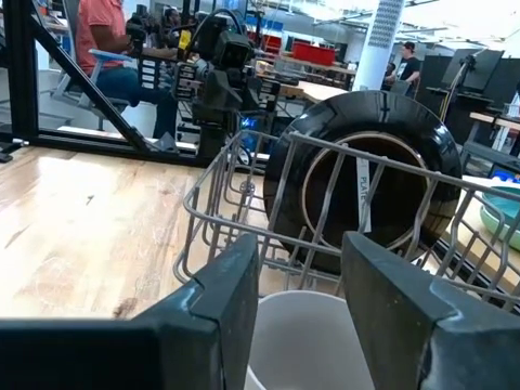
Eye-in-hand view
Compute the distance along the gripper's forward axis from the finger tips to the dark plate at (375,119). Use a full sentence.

For the fingertips to be even with the dark plate at (375,119), the arm must advance 281 millimetres.

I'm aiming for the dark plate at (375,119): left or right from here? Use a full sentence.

The lateral correction needed for the dark plate at (375,119) is to the right.

